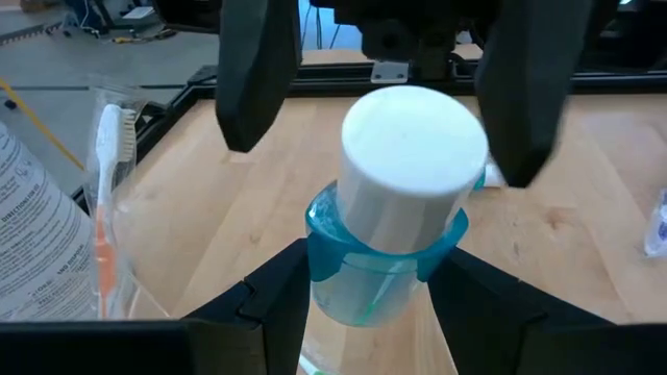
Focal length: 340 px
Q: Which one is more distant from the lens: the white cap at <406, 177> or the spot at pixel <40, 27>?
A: spot at pixel <40, 27>
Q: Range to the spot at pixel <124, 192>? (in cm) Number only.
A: 38.6
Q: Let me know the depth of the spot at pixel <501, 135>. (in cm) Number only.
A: 6.5
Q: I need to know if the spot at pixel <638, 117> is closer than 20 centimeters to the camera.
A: nope
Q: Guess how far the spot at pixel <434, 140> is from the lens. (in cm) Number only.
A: 5.2
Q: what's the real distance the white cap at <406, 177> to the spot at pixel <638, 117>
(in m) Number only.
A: 0.470
